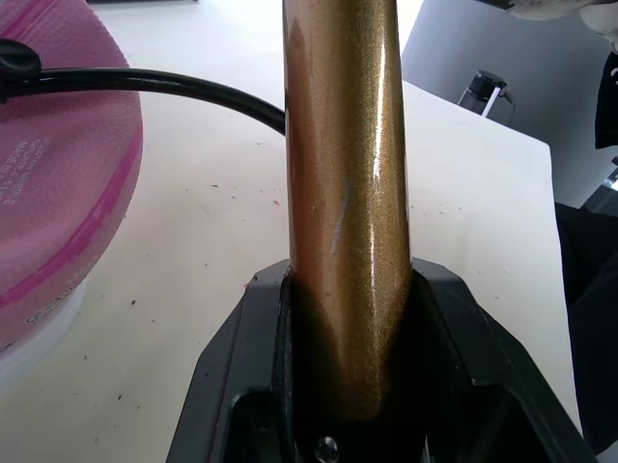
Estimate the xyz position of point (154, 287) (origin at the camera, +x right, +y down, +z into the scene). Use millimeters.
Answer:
(-72, 27, 181)

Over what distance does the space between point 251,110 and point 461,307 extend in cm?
9.0

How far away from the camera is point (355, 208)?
0.073 m

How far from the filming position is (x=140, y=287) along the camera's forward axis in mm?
179

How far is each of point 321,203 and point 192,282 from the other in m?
0.132

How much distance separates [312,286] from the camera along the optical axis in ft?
0.244

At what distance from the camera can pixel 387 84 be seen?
0.252ft

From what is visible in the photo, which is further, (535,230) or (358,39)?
(535,230)

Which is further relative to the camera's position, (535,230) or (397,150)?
(535,230)

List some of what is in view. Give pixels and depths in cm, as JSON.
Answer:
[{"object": "hose", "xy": [173, 86], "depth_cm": 12.5}]

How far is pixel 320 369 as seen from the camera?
7.1 centimetres

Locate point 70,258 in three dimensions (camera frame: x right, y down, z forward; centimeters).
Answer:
(-6.9, 0.8, 11.0)

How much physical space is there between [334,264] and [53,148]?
0.107 metres

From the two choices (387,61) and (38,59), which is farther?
(38,59)

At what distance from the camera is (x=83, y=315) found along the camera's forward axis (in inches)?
6.39

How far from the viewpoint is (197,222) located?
221 millimetres

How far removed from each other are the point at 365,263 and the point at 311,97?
0.035 metres

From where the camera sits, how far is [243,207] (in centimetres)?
24.3
